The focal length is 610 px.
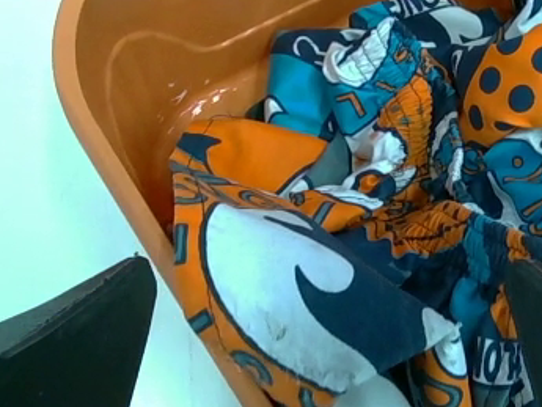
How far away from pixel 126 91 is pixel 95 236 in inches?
4.50

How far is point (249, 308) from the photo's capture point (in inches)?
6.95

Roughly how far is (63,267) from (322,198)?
6.67 inches

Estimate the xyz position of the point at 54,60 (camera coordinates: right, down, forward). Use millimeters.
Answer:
(-78, -52, 231)

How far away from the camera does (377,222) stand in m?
0.302

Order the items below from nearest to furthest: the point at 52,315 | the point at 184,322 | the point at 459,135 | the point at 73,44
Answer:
the point at 52,315, the point at 73,44, the point at 459,135, the point at 184,322

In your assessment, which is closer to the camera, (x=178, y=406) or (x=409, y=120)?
(x=409, y=120)

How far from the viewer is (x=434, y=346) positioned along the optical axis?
18.4cm

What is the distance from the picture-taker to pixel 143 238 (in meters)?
0.214

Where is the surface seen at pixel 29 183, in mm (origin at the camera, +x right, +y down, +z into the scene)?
(-145, -13, 387)

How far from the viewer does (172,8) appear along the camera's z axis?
0.300m

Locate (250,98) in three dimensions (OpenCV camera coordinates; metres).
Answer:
(-0.012, -0.067, 0.392)

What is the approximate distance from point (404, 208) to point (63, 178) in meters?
0.210

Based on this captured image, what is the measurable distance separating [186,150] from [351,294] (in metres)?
0.137

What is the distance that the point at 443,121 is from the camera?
0.306 metres

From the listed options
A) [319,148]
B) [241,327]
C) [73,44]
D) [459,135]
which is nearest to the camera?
[241,327]

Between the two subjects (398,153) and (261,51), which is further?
(261,51)

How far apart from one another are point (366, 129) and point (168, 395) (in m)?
0.186

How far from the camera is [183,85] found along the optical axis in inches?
14.22

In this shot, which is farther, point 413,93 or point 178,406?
point 178,406

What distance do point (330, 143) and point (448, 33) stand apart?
0.094 m

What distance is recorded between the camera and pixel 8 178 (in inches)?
15.25

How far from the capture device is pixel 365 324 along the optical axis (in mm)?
171
